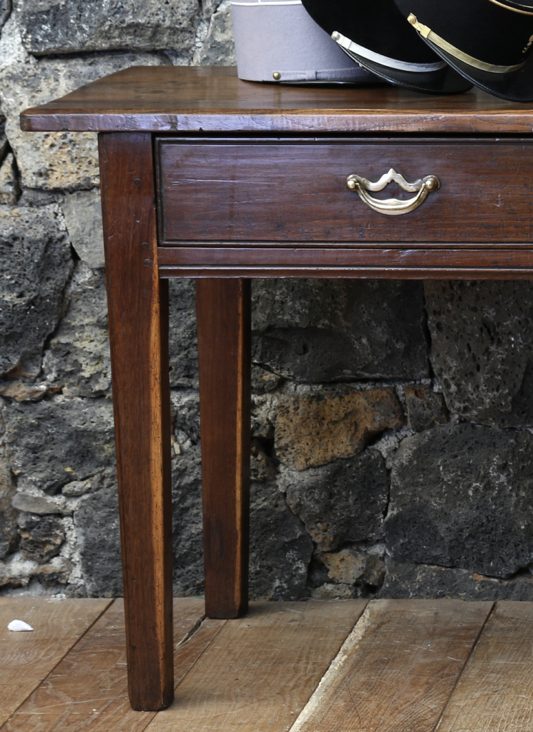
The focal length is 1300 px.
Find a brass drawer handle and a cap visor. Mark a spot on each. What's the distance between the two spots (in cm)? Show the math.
Brass drawer handle: pixel (393, 203), depth ~ 157.9 cm
Cap visor: pixel (417, 79), depth ~ 167.1 cm
Gap across the image ~ 17.5 cm
Depth gap = 167.1 - 157.9 = 9.2 cm
Total distance = sqrt(gap across the image**2 + depth gap**2) = sqrt(17.5**2 + 9.2**2) = 19.8 cm
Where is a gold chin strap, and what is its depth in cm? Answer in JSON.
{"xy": [460, 52], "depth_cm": 157.4}
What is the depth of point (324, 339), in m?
2.142
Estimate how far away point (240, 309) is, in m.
1.999
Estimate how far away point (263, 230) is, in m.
1.612
